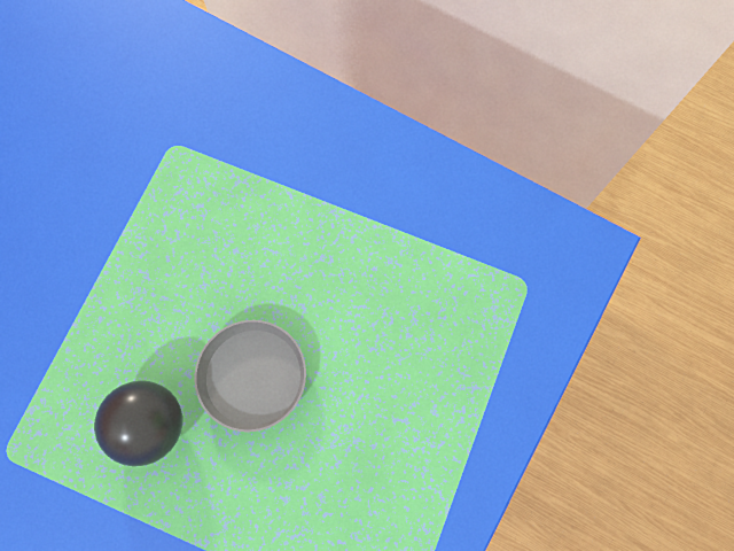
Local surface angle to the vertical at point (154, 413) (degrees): 52
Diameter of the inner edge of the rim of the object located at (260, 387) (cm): 8
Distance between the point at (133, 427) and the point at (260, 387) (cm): 9
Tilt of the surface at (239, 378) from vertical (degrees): 90
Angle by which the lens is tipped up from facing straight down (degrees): 16
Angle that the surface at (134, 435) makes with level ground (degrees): 24
